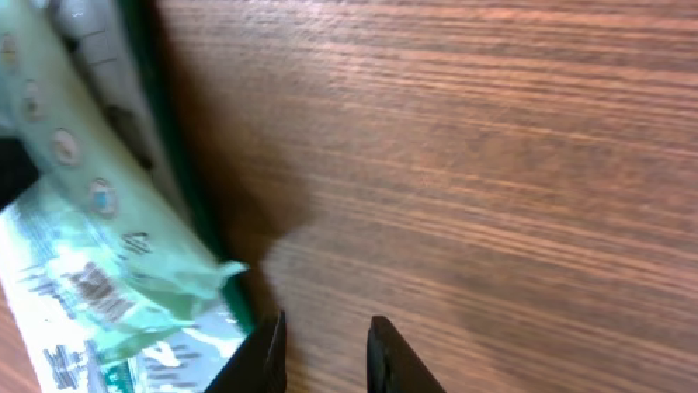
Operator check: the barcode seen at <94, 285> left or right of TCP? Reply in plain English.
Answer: With respect to the fingers, the barcode seen at <94, 285> is located on the left.
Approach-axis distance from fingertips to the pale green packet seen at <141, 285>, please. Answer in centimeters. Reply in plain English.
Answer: Depth-wise, along the approach, the pale green packet seen at <141, 285> lies in front of the fingers by 5.5 centimeters.
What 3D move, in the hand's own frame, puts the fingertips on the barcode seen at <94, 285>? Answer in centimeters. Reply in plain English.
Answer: The hand-frame displacement from the fingertips to the barcode seen at <94, 285> is 8.6 centimeters to the left, 3.7 centimeters down and 6.2 centimeters forward.
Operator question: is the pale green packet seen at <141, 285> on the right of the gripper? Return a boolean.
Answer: false
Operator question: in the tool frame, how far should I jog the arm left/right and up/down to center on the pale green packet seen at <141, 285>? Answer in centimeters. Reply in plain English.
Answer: To line the gripper up with the pale green packet seen at <141, 285> in its own frame, it should move 6.4 centimeters to the left and 3.1 centimeters down.
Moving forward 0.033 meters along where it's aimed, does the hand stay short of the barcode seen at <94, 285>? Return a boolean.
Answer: true
